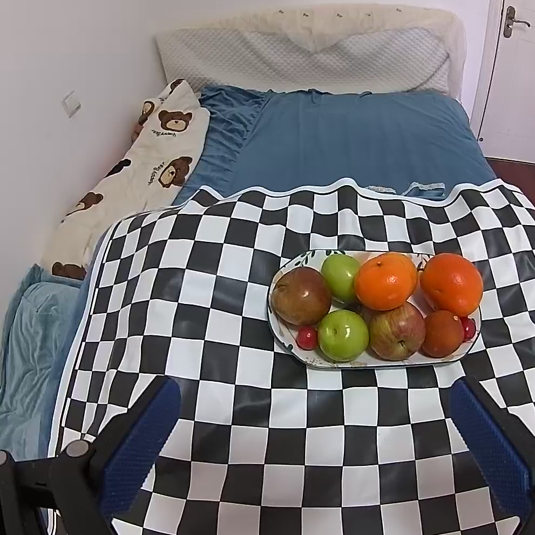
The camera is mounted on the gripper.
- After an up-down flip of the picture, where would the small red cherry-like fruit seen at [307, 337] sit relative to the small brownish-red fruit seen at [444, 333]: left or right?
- left
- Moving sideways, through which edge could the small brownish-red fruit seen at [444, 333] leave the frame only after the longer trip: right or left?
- left
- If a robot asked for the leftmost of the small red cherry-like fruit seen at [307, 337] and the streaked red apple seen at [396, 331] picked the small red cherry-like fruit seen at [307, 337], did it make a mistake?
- no
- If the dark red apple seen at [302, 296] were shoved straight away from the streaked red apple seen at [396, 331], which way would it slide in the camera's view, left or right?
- left
